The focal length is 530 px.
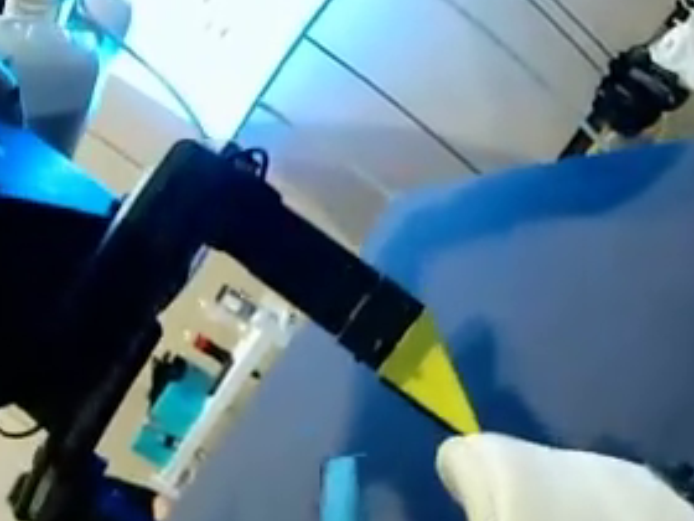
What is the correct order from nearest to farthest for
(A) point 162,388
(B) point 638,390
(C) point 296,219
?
(C) point 296,219 < (B) point 638,390 < (A) point 162,388

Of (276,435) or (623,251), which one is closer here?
(623,251)

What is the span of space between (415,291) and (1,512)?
2.565 metres

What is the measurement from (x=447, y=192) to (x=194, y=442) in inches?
57.68

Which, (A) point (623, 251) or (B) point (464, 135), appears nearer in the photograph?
(A) point (623, 251)

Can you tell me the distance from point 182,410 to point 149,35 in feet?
4.377

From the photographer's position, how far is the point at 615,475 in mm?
90

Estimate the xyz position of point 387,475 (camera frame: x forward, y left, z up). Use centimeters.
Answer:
(35.6, -3.0, -15.4)

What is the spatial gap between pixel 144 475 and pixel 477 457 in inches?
111.61

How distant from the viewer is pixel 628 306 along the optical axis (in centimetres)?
25.6

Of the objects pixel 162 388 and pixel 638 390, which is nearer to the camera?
pixel 638 390

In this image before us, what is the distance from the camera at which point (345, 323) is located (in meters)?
0.130

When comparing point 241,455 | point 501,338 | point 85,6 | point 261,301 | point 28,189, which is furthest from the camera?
point 261,301

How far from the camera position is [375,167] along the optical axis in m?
2.124

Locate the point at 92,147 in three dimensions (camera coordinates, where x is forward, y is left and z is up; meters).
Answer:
(2.053, 1.086, 0.523)

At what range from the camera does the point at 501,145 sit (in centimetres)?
213.9

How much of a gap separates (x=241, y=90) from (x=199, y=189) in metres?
1.673

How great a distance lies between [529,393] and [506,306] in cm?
9.8

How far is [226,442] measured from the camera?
0.874 meters

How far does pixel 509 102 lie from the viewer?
6.887 ft

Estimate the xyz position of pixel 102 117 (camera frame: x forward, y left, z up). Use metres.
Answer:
(2.013, 1.025, 0.640)

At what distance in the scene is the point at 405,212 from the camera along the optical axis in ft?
2.749

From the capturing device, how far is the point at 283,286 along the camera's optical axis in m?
0.134
